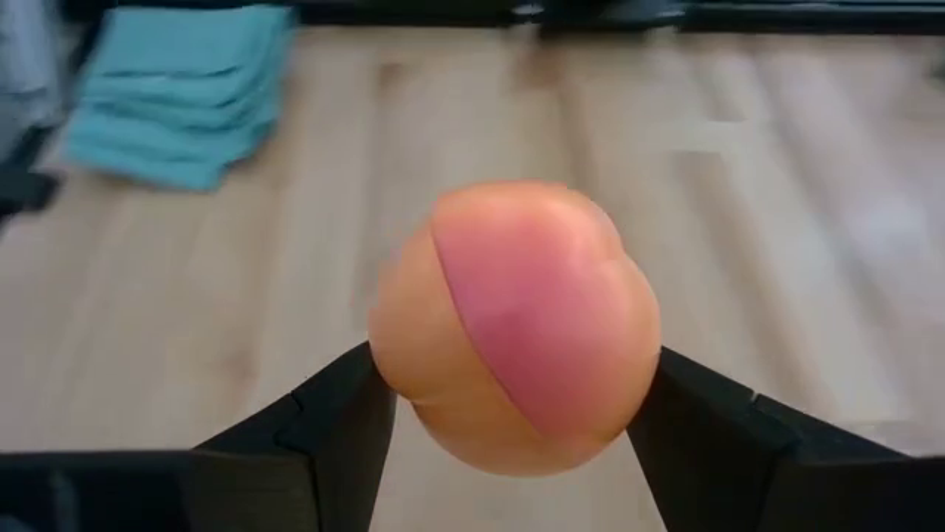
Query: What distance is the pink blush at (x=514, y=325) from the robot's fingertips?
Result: 3.5 centimeters
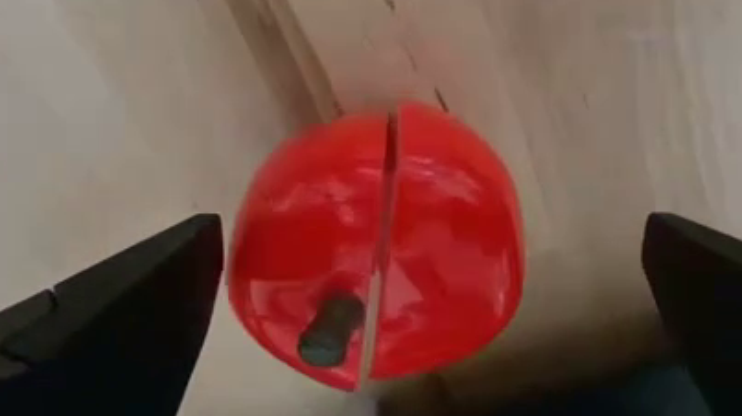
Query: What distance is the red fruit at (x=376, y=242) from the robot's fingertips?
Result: 1.3 centimeters
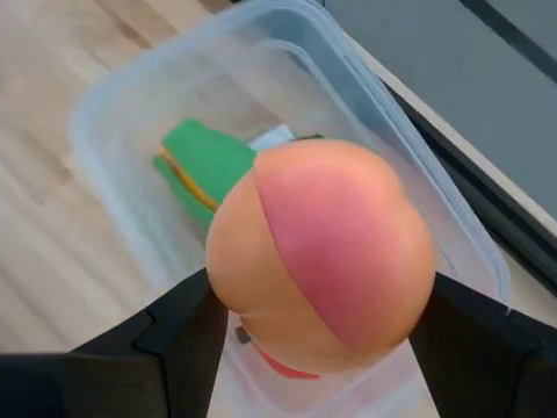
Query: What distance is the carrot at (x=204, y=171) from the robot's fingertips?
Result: 10.5 centimeters
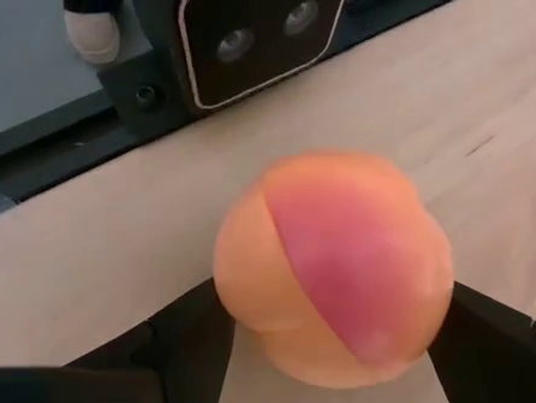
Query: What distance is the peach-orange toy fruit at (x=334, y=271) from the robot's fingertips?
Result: 3.7 centimeters
